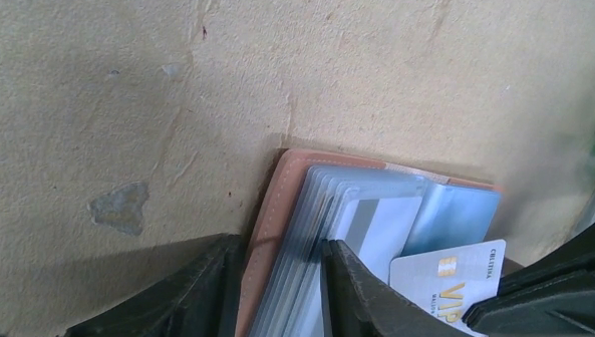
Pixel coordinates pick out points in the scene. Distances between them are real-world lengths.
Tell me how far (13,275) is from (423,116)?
0.518 feet

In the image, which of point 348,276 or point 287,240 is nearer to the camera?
point 348,276

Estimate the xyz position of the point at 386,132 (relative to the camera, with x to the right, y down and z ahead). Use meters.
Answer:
(0.037, -0.015, 0.177)

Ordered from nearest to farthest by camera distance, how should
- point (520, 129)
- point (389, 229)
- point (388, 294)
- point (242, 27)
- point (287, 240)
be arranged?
1. point (388, 294)
2. point (242, 27)
3. point (287, 240)
4. point (389, 229)
5. point (520, 129)

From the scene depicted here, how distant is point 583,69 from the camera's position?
0.26m

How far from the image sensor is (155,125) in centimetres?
12.0

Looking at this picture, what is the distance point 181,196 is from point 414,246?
0.382 ft

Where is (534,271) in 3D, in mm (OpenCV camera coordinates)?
(119, 52, 214)

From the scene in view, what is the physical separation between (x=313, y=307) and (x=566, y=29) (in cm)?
20.1

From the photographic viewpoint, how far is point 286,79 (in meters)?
0.14

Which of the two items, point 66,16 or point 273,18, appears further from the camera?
point 273,18

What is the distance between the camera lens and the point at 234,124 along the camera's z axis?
0.440 ft

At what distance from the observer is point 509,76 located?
0.21 m

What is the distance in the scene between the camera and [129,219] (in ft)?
0.41

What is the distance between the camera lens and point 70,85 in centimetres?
10.4

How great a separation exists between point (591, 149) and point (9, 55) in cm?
36.6

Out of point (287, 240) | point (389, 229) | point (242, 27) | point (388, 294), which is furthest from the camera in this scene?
point (389, 229)

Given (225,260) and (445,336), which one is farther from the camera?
(225,260)

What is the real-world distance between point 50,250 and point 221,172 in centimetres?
5.2

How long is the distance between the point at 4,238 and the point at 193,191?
0.05m

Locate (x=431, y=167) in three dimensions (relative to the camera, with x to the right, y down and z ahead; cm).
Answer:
(6.5, 0.0, 20.7)

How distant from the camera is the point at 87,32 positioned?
0.10 m

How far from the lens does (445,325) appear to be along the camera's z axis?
0.250ft
